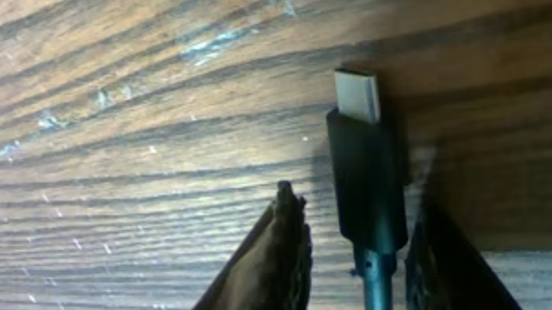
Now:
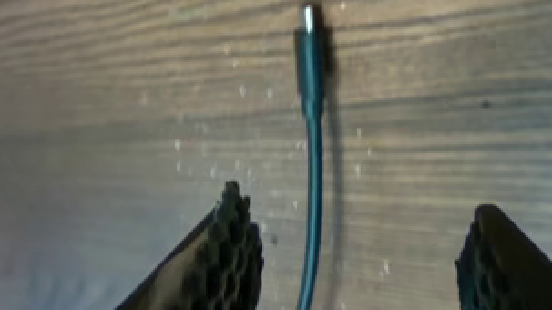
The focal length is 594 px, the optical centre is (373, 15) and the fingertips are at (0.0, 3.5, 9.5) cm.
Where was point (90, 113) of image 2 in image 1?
out of view
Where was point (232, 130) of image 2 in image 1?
[81, 285]
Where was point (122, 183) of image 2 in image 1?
out of view
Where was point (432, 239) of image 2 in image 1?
out of view
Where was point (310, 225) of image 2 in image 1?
out of view
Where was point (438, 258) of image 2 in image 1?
out of view
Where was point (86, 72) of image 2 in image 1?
out of view
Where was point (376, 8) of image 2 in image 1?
[191, 152]
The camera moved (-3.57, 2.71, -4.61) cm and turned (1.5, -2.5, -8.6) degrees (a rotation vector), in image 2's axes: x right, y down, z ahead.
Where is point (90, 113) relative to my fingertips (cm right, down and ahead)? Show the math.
Same point in image 1: out of view, so can't triangulate
Estimated depth ≈ 26.7 cm
Right of the camera = (x − centre x) × depth / focal length = (90 − 373) × 26.7 / 594 = -12.7 cm
Down from the camera = (y − centre y) × depth / focal length = (113 − 15) × 26.7 / 594 = 4.4 cm
From the fingertips = (right, down, depth) − fingertips = (-12.7, 4.4, 26.7) − (0.0, 3.5, 9.5) = (-12.7, 0.9, 17.2) cm
Between the fingers? no
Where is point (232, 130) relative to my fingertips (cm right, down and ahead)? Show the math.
Same point in image 1: (81, 285)
Lens distortion: small
Without the rotation = (81, 285) rotated by (-1.5, 2.5, 8.6) degrees = (72, 253)
Parallax in x = 72 − 232 = -160 px
Pixels from centre = 72 − 373 = -301 px
Depth = (focal length × move right − pixels from centre × move ahead) / parallax = (594 × (-3.57) − (-301) × (-4.61)) / (-160) = (-2120.58 − 1387.61) / (-160) = -3508.19 / (-160) = 21.9 cm
Right of the camera = (x − centre x) × depth / focal length = (232 − 373) × 21.9 / 594 = -5.2 cm
Down from the camera = (y − centre y) × depth / focal length = (130 − 15) × 21.9 / 594 = 4.2 cm
From the fingertips = (right, down, depth) − fingertips = (-5.2, 4.2, 21.9) − (0.0, 3.5, 9.5) = (-5.2, 0.7, 12.4) cm
Between the fingers? no
